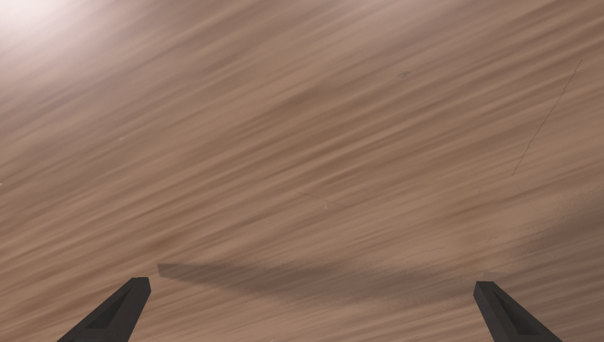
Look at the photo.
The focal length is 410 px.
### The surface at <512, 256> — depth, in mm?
Approximately 118 mm.

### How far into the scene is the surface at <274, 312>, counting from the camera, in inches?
Approximately 5.2 in.

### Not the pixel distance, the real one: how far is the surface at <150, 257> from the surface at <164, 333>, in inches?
Approximately 1.3 in.

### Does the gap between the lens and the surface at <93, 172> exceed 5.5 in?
No.

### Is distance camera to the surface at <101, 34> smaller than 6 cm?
No.

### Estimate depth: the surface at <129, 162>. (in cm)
Approximately 11.0 cm.

